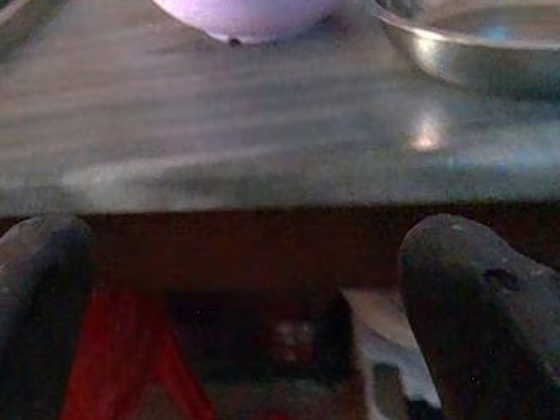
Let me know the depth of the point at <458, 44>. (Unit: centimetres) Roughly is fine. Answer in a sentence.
The point at <458, 44> lies at roughly 23 cm from the camera.

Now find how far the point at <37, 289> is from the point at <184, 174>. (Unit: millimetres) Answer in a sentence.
The real-world distance between the point at <184, 174> and the point at <37, 289> is approximately 157 mm.

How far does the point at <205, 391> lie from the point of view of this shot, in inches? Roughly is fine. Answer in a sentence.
Along the camera's viewing axis, the point at <205, 391> is 36 in out.

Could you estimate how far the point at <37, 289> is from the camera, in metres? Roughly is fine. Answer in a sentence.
The point at <37, 289> appears at a camera distance of 0.07 m.

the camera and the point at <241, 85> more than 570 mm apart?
nope

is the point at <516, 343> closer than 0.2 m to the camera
yep

